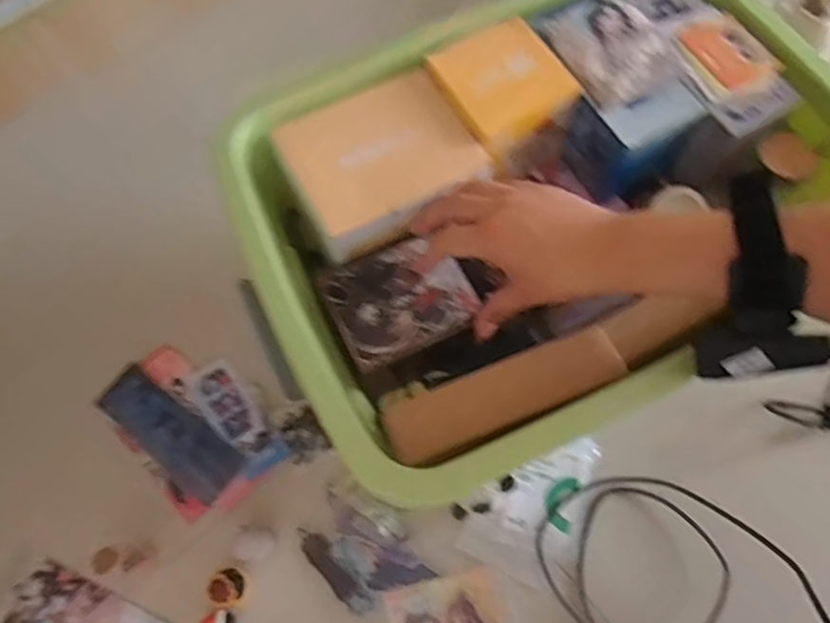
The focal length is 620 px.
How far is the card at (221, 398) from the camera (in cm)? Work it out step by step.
Endpoints: (195, 370), (255, 443)
True size ≈ 10.2 cm
Apparent size = √((255 - 195)² + (443 - 370)²) = 94 px
Distance = focal length · true size / apparent size = 620 · 10.2 / 94 = 67.3 cm
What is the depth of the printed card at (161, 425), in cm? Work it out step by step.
Endpoints: (111, 382), (227, 487)
True size ≈ 16.5 cm
Apparent size = √((227 - 111)² + (487 - 382)²) = 156 px
Distance = focal length · true size / apparent size = 620 · 16.5 / 156 = 65.6 cm
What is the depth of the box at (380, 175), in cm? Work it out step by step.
Endpoints: (298, 202), (462, 123)
True size ≈ 14.1 cm
Apparent size = √((462 - 298)² + (202 - 123)²) = 182 px
Distance = focal length · true size / apparent size = 620 · 14.1 / 182 = 48.0 cm
